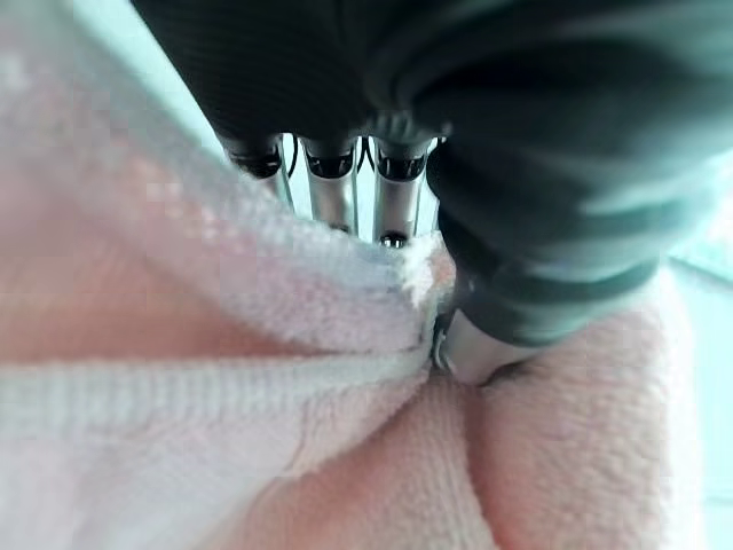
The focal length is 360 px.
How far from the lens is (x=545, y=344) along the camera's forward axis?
0.338 ft

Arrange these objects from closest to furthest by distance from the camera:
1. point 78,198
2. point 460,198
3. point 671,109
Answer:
point 671,109 → point 460,198 → point 78,198

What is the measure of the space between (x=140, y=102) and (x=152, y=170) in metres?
0.03

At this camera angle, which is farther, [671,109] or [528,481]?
[528,481]

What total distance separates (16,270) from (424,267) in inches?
6.10

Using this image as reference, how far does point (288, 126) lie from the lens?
0.291 feet

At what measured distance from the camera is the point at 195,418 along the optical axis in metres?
0.12

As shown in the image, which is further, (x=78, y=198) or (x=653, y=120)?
(x=78, y=198)

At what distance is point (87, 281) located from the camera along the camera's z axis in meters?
0.14

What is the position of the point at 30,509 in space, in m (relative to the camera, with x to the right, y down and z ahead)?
(-0.119, 0.074, 0.122)

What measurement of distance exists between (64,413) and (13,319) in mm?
39

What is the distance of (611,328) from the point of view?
105mm

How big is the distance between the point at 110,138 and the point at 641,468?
19.3 cm

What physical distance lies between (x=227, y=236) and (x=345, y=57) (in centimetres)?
8.0

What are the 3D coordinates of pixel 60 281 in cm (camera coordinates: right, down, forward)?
(-12.1, -0.6, 13.8)

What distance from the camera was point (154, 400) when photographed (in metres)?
0.12

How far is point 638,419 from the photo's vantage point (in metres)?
0.09

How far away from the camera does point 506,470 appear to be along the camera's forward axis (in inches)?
4.15

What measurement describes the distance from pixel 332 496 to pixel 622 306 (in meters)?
0.10

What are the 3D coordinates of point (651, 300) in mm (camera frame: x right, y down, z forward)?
(80, 1, 104)

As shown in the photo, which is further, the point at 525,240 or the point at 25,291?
the point at 25,291

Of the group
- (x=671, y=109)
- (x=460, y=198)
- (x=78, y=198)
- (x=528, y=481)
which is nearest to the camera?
(x=671, y=109)

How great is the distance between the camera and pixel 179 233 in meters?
0.13
